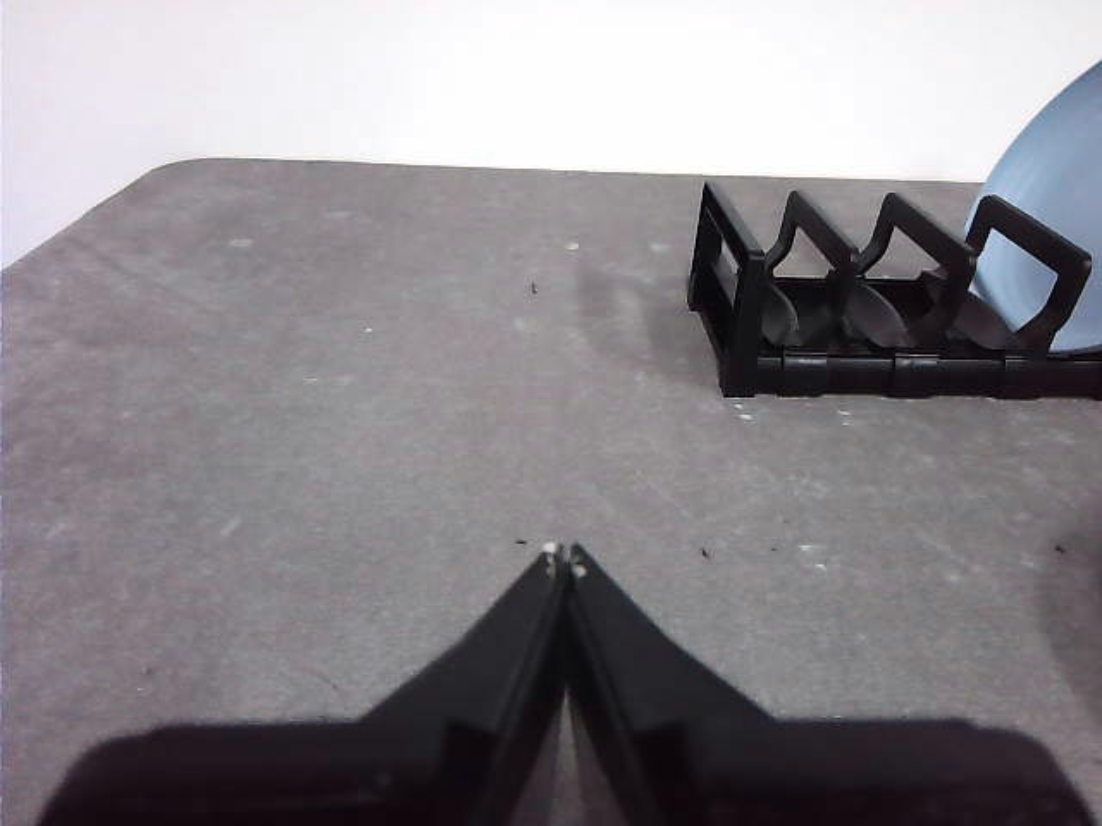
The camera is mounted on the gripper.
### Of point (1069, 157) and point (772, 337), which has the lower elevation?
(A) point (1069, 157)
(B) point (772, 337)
B

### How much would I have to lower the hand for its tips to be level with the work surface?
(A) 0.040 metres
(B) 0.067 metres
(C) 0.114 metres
C

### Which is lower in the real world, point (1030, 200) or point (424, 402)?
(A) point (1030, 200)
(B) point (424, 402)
B

